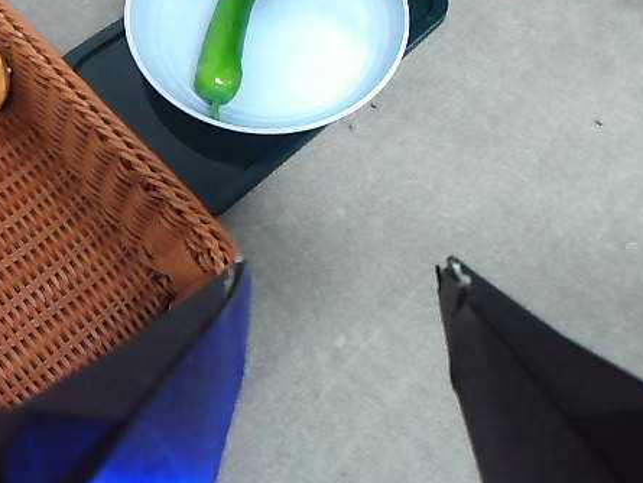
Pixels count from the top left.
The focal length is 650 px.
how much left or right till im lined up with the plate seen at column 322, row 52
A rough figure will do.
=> Left by 18 millimeters
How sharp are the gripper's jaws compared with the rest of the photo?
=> The jaws look blurrier than the basket and the surface beyond them.
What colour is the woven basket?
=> Orange-brown
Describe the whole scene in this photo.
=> A gripper with two dark jaws reaches over a speckled grey surface. At the top, a green pepper lies in a shallow, pale round dish that sits on a dark base. A brown woven basket takes up much of the left side.
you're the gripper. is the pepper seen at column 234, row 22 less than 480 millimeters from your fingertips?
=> Yes
